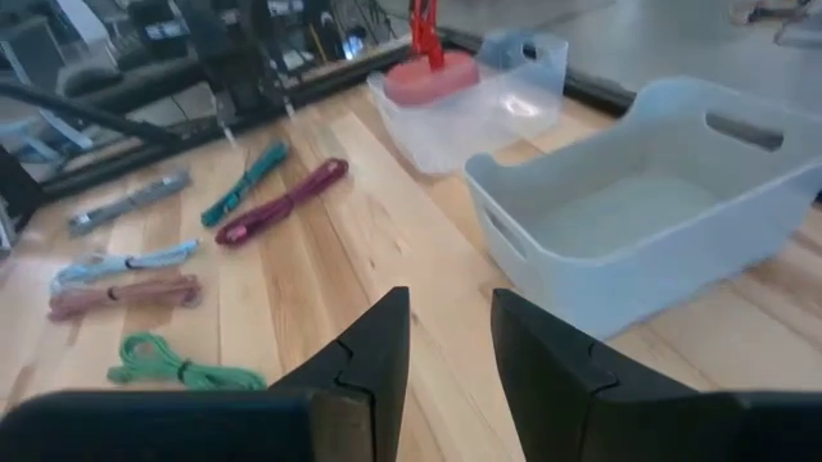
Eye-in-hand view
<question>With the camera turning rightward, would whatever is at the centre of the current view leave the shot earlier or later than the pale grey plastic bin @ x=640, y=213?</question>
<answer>Earlier.</answer>
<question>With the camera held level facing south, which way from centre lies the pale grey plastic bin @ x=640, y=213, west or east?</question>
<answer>West.</answer>
